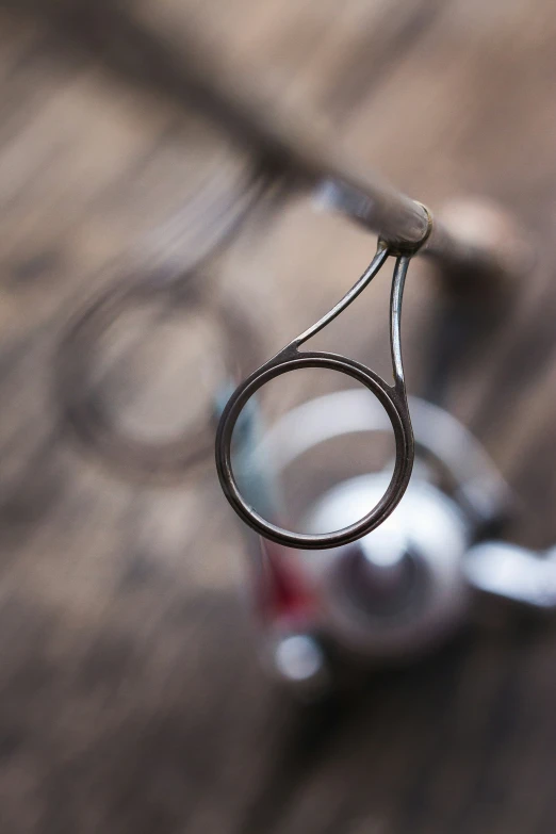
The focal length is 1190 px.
Are the camera and the round metal loop at (93, 403) separated by more than 80 millimeters? Return a boolean.
true
From where the camera stands, is the spot at pixel (78, 206) or the spot at pixel (175, 56) closer?
the spot at pixel (175, 56)
How far off is the spot at pixel (210, 506) from whoever took this picture? (in millimetres)
approximately 169 millimeters
What's the depth to the spot at pixel (313, 53)? (in millimetres)
approximately 181 millimeters
What's the as-the-crow-flies distance from the spot at pixel (210, 506) to the spot at pixel (78, 206)? (in millimetres)
approximately 50 millimeters
